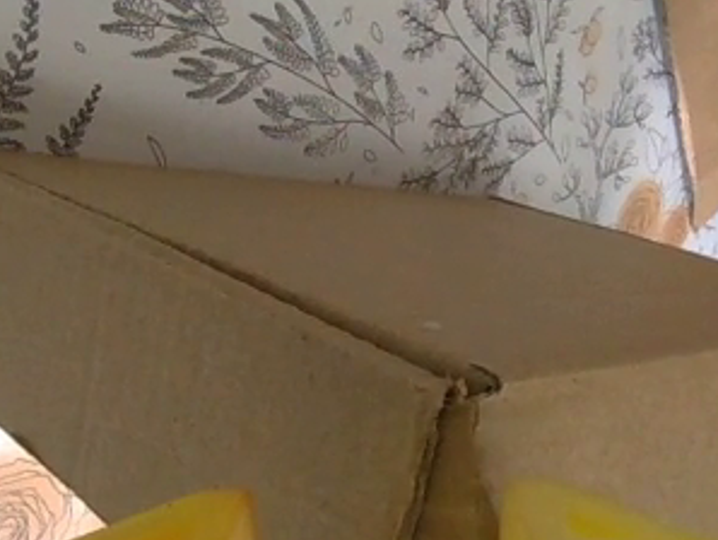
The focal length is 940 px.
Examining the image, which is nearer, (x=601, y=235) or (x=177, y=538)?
(x=177, y=538)

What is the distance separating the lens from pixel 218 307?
4.74 inches

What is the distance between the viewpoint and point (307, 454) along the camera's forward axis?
109 millimetres

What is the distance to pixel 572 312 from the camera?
145 millimetres

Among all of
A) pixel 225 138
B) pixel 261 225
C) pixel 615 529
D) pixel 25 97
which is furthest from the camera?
pixel 225 138

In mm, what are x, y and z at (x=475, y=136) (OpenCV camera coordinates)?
(39, -45, 314)

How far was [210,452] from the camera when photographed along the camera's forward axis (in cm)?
12.2

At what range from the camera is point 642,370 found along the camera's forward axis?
121 millimetres

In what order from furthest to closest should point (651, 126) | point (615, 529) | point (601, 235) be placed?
point (651, 126) → point (601, 235) → point (615, 529)

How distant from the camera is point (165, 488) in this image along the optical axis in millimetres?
129

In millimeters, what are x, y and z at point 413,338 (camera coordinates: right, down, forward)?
(6, 8, 109)

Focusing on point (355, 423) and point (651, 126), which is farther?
point (651, 126)

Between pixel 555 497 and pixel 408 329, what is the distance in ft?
0.101

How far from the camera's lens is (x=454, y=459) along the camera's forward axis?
97 mm

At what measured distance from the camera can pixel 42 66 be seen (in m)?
0.198

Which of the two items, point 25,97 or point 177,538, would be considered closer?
point 177,538

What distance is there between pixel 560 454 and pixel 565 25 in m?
0.250

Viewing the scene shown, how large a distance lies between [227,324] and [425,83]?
18.4cm

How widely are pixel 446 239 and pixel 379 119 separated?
90 millimetres

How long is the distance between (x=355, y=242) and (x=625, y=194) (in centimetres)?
25.9

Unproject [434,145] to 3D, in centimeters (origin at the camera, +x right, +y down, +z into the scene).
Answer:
(2.4, -4.0, 30.0)

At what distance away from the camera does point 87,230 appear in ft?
0.463
